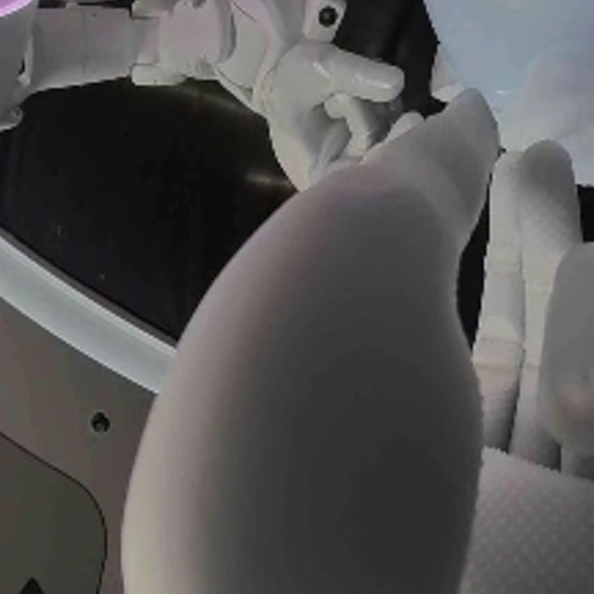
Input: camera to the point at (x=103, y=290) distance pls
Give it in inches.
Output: 64.0
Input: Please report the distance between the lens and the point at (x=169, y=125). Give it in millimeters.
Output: 1253
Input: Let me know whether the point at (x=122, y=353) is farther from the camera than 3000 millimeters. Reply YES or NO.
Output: NO
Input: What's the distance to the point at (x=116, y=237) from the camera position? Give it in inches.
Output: 58.9
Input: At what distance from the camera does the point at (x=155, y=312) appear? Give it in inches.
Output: 64.3
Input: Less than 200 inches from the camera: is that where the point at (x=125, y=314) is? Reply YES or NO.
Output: YES
